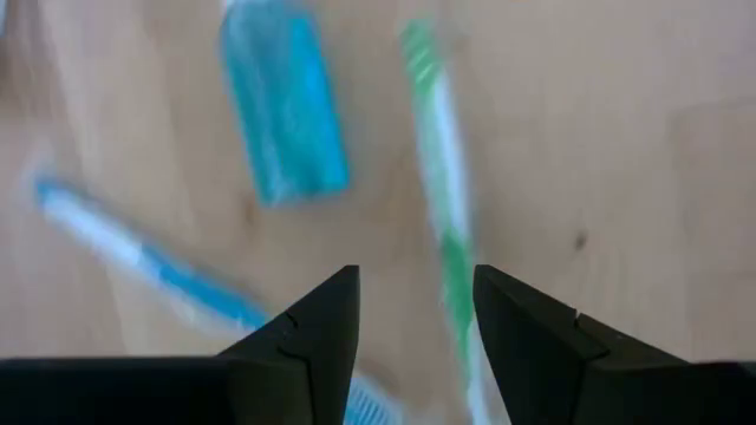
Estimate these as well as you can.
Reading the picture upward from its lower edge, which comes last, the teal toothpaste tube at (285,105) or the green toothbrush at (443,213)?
the teal toothpaste tube
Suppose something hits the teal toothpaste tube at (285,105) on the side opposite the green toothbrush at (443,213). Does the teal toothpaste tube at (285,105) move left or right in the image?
right
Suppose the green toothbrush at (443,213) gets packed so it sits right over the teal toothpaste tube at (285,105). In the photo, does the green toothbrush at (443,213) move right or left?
left
